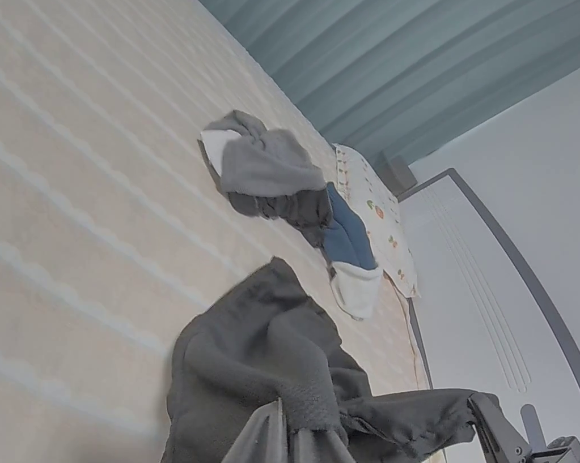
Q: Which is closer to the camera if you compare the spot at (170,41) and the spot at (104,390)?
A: spot at (104,390)
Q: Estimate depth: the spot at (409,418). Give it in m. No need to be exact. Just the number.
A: 0.19
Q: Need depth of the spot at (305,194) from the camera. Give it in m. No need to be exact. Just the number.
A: 0.56
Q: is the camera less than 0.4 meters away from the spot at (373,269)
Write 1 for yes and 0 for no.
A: 0
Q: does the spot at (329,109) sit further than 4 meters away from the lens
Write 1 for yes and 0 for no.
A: 0
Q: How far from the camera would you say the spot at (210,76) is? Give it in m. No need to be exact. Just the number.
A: 0.68
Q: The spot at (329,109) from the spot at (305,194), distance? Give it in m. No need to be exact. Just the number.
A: 1.24
